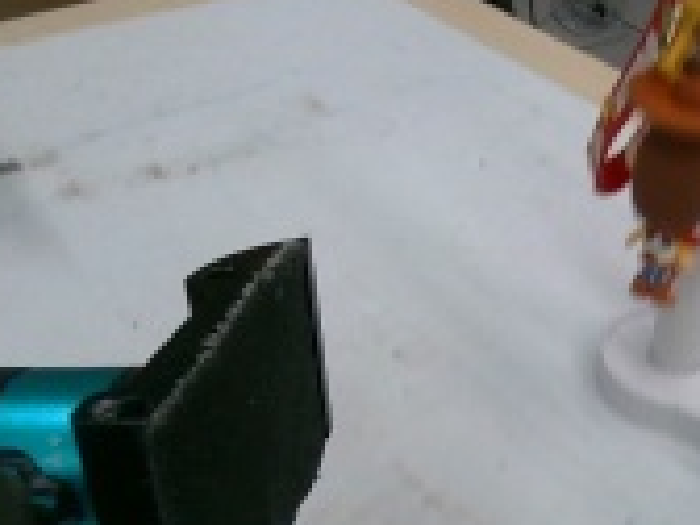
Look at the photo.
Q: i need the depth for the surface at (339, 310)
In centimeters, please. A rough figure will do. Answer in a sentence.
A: Relative to the camera, the surface at (339, 310) sits at a depth of 39 cm.
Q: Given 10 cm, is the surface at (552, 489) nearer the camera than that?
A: No
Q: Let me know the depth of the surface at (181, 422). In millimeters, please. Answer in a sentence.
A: The range from the camera to the surface at (181, 422) is 79 mm.
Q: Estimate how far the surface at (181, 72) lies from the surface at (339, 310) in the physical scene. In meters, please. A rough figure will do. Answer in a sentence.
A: The estimated distance from the surface at (181, 72) to the surface at (339, 310) is 0.25 m.
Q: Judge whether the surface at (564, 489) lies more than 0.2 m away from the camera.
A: Yes
